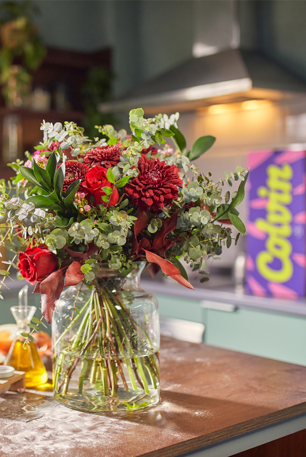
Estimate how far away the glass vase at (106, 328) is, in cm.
101.3
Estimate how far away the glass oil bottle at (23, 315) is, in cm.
115.4
